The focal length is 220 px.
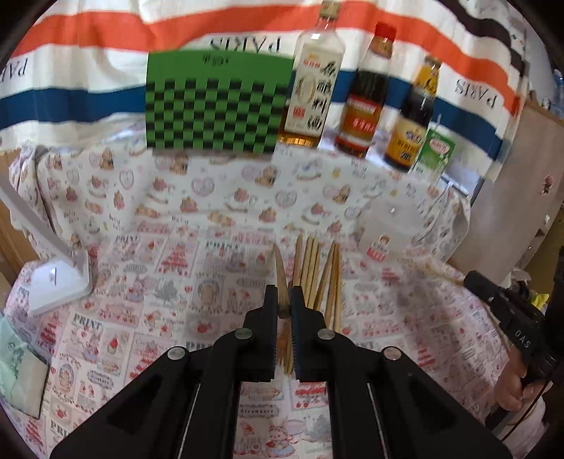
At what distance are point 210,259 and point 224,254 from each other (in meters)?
0.023

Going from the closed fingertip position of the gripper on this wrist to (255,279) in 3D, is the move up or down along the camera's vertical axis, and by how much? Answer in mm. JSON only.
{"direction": "down", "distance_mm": 25}

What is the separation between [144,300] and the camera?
22.3 centimetres

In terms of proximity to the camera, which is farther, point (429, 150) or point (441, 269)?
point (441, 269)

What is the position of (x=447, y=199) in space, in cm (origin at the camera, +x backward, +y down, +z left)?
(-38.7, -8.4, -38.4)

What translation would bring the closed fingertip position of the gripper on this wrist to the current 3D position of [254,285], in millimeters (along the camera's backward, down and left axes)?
(-153, 31, 35)

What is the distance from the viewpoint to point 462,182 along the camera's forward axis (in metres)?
0.398

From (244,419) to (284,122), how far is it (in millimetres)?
378

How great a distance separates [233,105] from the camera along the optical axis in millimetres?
215

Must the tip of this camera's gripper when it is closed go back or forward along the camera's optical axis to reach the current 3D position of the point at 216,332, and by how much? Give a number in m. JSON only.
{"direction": "forward", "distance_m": 0.088}

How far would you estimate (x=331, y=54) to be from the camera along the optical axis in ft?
0.714

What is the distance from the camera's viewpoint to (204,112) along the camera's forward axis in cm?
21.5

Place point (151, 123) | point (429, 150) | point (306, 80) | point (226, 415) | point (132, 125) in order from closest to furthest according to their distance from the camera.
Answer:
point (226, 415) → point (151, 123) → point (306, 80) → point (132, 125) → point (429, 150)

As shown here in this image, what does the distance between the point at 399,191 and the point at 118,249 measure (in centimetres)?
50.5

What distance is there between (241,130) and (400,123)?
284 millimetres

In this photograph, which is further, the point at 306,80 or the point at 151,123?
the point at 306,80

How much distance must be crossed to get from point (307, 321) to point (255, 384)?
153 mm

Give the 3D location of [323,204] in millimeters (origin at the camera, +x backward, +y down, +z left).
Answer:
(-362, -54, -73)

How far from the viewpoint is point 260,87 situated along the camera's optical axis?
0.205m

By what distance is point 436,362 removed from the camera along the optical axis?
21.6cm

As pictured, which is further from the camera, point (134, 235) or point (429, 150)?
point (429, 150)

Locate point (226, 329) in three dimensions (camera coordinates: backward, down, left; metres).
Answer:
(-0.225, 0.106, 0.062)

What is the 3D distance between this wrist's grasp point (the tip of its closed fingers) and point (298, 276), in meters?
0.177

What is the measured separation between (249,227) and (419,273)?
0.344 meters

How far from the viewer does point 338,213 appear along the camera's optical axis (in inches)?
14.96

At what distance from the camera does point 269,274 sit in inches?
11.90

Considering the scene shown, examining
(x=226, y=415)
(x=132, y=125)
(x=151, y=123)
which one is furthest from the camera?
(x=132, y=125)
